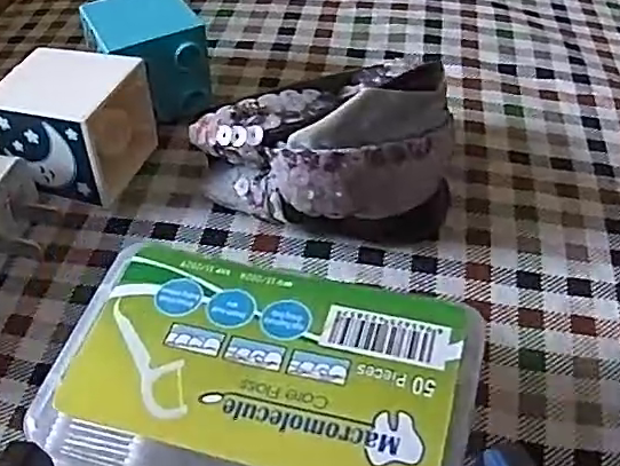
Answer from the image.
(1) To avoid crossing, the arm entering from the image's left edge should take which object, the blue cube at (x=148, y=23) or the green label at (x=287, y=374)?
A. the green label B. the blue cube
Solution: B
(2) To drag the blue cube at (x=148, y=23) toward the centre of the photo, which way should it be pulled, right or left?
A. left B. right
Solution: B
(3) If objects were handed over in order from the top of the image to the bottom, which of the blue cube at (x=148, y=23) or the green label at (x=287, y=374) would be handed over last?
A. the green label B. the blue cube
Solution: A
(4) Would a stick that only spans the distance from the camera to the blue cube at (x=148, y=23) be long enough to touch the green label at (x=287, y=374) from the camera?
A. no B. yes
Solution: B
